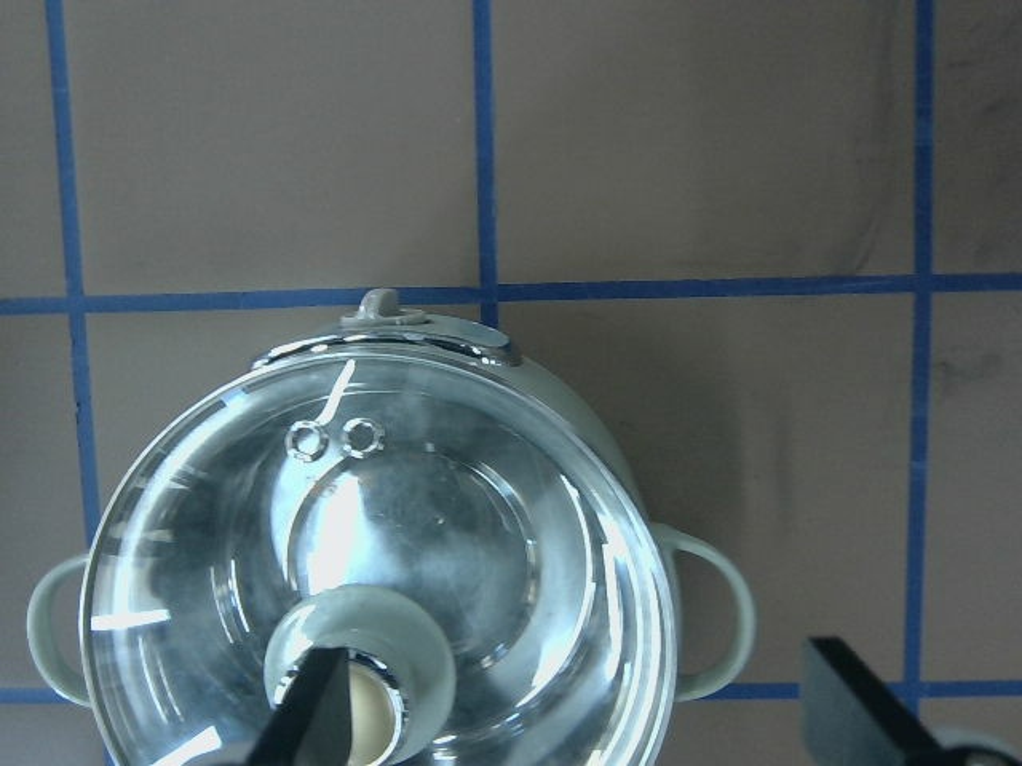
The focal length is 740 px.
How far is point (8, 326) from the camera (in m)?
0.43
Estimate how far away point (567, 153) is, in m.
0.41
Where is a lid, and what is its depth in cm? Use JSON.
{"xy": [392, 469], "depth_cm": 38.0}
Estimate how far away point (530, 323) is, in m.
0.42
